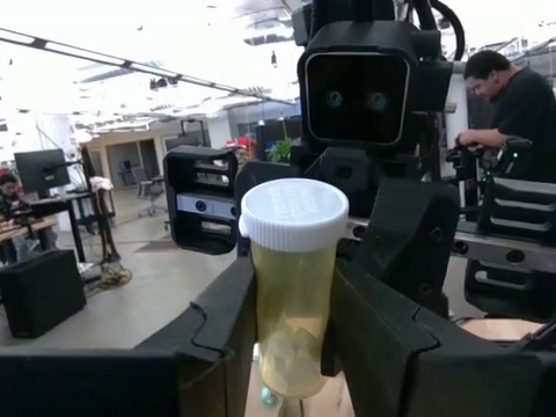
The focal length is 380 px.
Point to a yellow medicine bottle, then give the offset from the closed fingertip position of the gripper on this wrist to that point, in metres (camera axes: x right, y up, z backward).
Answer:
[294,304], offset (-0.002, -0.004, 0.017)

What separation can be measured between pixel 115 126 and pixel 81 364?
574.4cm

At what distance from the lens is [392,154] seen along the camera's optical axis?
162mm

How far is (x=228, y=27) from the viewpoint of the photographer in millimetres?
4820

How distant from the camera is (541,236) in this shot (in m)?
0.150

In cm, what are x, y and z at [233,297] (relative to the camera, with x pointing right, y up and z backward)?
(-0.9, -1.8, -7.8)

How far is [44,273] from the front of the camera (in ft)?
9.701

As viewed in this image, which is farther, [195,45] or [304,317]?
[195,45]

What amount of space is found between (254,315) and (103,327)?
10.734 feet

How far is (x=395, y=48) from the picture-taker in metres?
0.142

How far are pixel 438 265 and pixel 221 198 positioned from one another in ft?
0.336

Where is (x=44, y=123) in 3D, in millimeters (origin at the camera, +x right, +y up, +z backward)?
(-3103, 1130, -4841)

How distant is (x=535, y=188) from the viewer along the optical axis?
151 mm

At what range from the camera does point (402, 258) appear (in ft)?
0.434

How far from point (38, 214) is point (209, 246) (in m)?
4.190

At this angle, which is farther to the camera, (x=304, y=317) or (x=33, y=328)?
(x=33, y=328)

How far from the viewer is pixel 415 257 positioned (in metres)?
0.136
